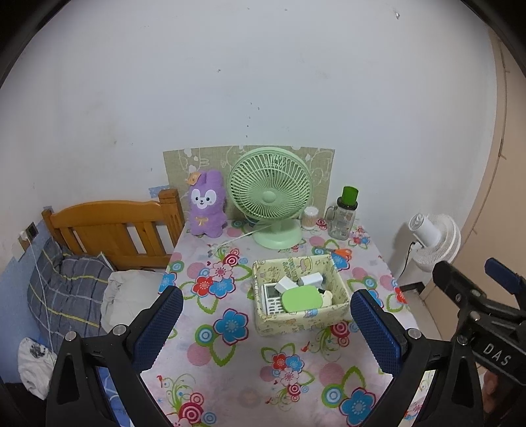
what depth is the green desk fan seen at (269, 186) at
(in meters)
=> 0.473 metres
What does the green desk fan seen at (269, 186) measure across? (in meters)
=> 0.210 metres
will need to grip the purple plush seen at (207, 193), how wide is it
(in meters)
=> 0.116 metres
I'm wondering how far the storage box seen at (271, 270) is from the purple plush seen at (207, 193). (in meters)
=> 0.332 metres
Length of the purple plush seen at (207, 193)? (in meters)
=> 0.222 metres
